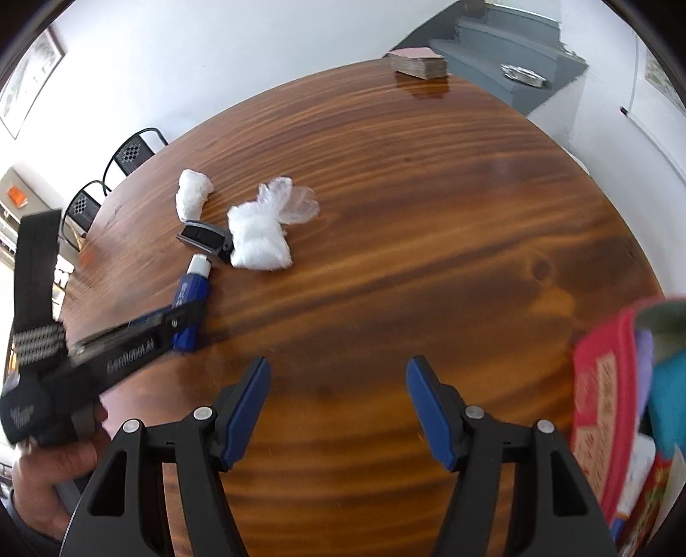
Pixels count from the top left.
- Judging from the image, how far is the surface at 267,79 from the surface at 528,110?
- Best guess: 1.492 m.
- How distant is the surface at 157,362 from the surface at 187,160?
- About 0.387 m.
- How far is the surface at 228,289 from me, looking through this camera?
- About 0.211 m from the camera.
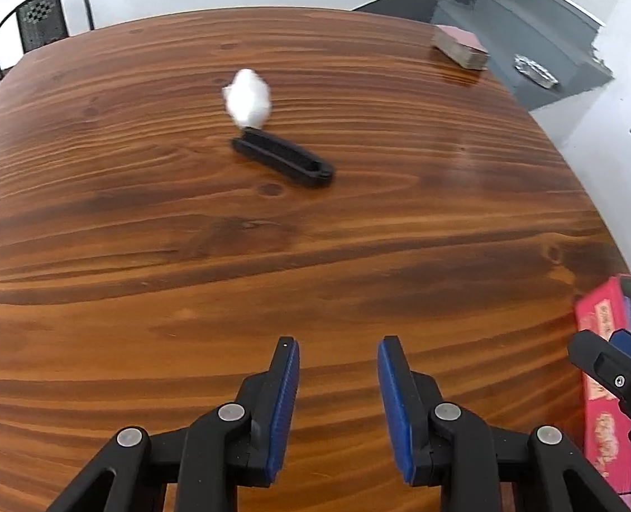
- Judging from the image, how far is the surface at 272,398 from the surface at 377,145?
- Best guess: 0.311 m.
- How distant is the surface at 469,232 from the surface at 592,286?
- About 0.168 m.
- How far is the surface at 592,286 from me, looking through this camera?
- About 0.284 m from the camera.
